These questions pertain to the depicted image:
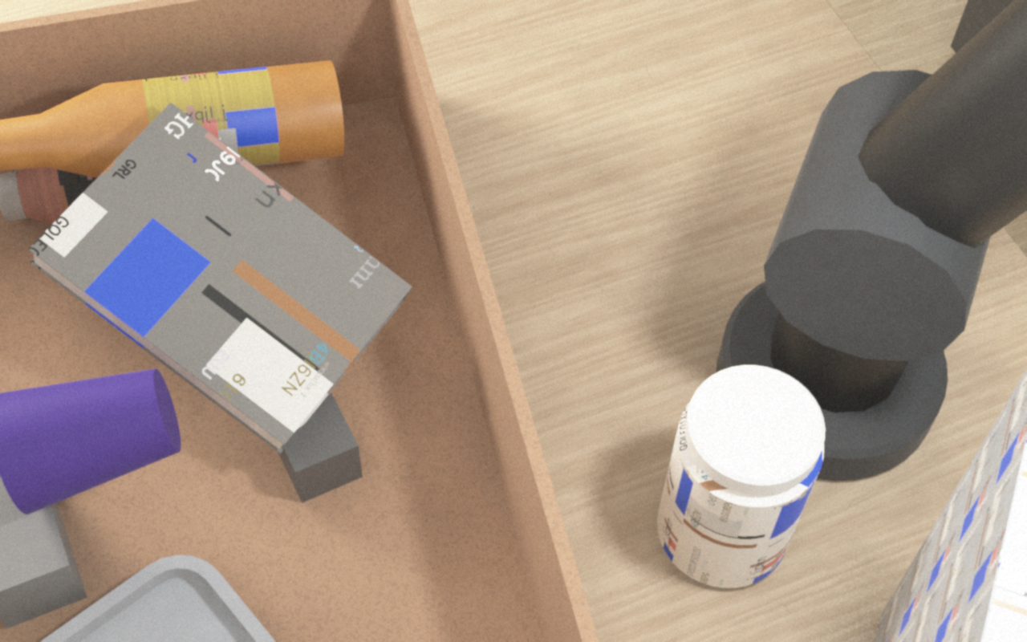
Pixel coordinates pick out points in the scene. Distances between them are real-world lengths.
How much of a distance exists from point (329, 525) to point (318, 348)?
0.334 ft

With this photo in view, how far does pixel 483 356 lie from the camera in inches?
33.05

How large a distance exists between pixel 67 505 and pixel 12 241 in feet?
0.650

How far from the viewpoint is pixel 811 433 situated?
74.6cm

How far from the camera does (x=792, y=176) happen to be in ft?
3.287

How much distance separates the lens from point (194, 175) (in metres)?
0.851

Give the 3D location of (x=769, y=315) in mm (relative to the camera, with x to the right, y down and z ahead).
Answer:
(154, -3, 897)

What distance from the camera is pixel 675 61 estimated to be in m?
1.057

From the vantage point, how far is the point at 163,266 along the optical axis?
0.829 meters

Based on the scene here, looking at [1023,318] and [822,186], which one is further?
[1023,318]

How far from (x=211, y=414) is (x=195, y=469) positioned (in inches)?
1.48

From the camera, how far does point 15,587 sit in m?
0.780

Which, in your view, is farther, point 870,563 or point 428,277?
point 428,277

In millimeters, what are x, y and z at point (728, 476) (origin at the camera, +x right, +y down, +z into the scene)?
(106, 77, 734)

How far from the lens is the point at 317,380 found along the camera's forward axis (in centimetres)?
83.0

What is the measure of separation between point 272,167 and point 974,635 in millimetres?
604

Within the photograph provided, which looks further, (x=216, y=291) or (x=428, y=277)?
(x=428, y=277)

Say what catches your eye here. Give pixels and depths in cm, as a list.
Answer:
- jar (740, 475): 73.2 cm
- cup (83, 435): 75.9 cm
